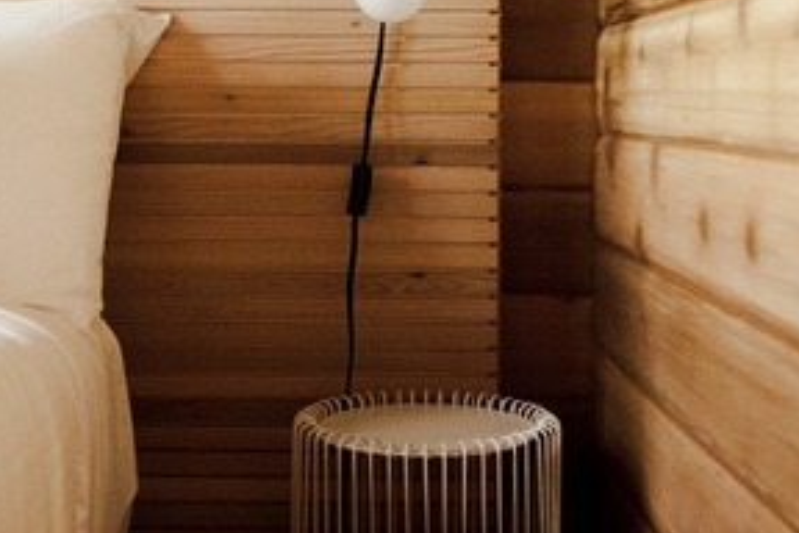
Q1. Depth reading at the black electrical cord at pixel column 362, row 201?
[1] 3.74 m
[2] 0.35 m
[3] 1.70 m
[4] 0.77 m
A1. 3

